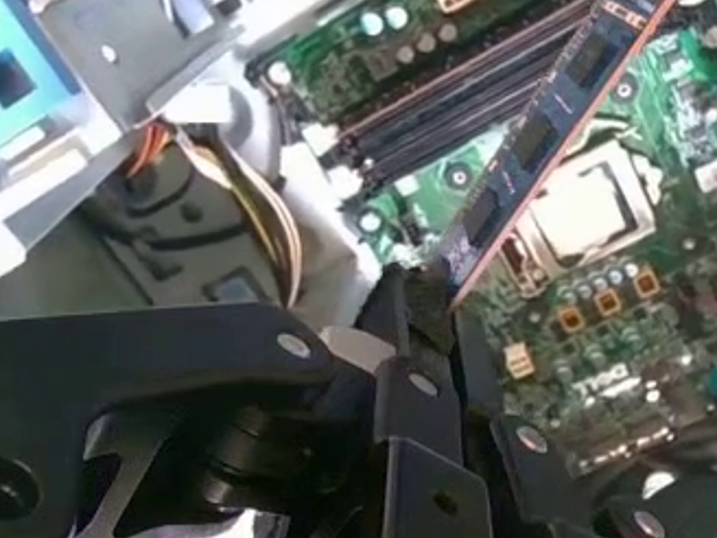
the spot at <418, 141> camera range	36.3 centimetres
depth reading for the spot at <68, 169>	22.4 centimetres
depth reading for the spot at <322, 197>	39.2 centimetres
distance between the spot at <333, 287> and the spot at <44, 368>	29.6 centimetres
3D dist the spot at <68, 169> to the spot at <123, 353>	14.5 centimetres
